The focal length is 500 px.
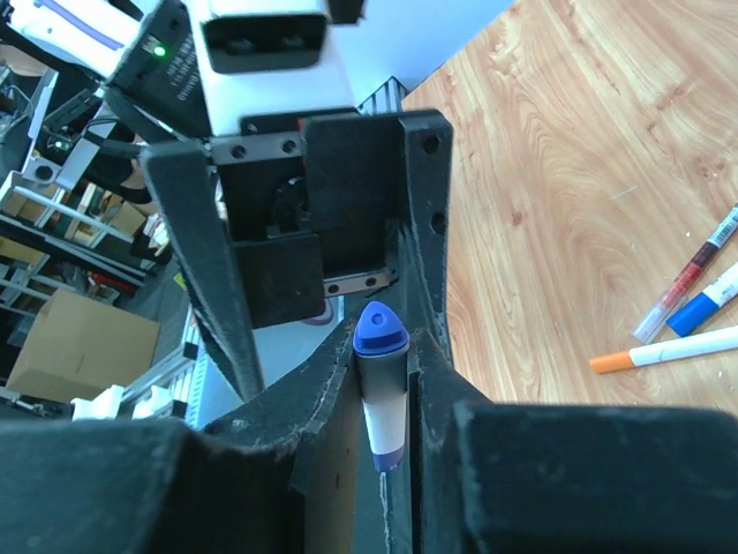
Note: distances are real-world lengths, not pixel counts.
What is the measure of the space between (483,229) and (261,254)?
342 mm

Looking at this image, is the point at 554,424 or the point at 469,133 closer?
the point at 554,424

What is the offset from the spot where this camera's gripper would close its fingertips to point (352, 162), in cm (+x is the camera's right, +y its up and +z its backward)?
(-1.2, 6.5, -5.6)

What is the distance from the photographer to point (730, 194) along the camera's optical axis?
337 mm

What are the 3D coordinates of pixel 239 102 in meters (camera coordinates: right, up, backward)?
(-0.049, 0.067, -0.194)

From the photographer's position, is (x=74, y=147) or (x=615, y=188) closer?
(x=615, y=188)

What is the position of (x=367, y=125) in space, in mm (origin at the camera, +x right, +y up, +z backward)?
(0, 61, -198)

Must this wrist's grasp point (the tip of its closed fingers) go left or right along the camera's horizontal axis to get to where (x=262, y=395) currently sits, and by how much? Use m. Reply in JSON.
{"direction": "left", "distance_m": 0.024}

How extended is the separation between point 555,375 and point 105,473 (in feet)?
1.283

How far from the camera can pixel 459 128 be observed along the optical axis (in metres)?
0.617

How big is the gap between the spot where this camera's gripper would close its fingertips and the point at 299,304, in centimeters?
9.2

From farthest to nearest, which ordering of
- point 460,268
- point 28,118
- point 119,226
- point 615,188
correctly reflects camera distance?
1. point 119,226
2. point 28,118
3. point 460,268
4. point 615,188

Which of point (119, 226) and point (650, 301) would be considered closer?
point (650, 301)

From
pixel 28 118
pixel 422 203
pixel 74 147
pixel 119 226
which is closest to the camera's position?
pixel 422 203

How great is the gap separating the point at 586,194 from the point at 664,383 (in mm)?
184

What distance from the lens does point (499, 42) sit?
2.071 feet

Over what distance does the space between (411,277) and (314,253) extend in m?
0.044

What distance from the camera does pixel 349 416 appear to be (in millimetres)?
105

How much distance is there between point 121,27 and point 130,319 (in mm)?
3588

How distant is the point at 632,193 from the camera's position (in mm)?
396

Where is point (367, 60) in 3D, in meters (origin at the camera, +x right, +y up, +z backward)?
(-0.001, 0.347, -0.790)

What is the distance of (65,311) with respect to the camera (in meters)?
3.375

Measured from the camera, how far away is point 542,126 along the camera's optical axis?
509 millimetres

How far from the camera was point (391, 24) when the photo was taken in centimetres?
74.5

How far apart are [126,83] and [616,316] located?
34.7 centimetres

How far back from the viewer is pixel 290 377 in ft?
0.326

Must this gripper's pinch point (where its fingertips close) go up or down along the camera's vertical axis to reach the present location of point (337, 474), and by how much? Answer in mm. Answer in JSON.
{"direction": "down", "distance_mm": 18}
